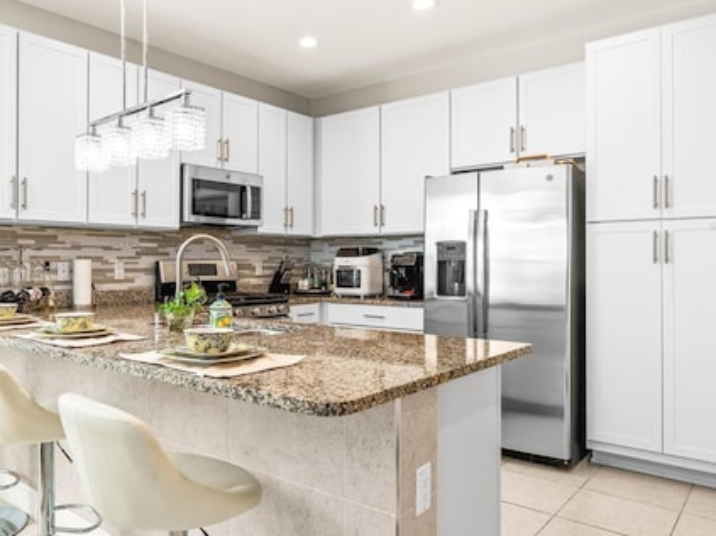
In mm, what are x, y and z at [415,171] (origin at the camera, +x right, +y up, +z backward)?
(412, 710, -4551)

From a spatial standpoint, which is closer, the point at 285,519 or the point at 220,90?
the point at 285,519

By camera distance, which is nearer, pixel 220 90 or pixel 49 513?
pixel 49 513

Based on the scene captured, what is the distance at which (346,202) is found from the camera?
4909mm

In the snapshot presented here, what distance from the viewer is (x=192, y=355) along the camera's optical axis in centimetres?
159

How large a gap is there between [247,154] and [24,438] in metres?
2.98

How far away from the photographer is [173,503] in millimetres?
1226

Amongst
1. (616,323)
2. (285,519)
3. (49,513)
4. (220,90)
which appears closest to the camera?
(285,519)

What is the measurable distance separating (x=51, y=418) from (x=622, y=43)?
3472 millimetres

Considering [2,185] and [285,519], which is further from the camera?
[2,185]

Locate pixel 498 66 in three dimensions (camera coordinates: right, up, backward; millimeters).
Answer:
(999, 1453, -4554)

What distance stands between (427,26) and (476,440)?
9.69ft

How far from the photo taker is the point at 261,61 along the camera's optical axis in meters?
4.52

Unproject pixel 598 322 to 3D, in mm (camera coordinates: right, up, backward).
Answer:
(1360, -317, -3575)

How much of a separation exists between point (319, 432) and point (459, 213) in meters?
2.55

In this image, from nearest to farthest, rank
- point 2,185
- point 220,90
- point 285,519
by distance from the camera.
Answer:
1. point 285,519
2. point 2,185
3. point 220,90

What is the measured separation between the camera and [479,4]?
3.68 m

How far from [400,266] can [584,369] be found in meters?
1.53

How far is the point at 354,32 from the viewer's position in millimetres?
4044

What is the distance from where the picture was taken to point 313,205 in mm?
5079

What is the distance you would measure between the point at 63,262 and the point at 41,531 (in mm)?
1994

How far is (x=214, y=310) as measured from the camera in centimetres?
205

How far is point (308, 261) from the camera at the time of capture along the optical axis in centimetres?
553
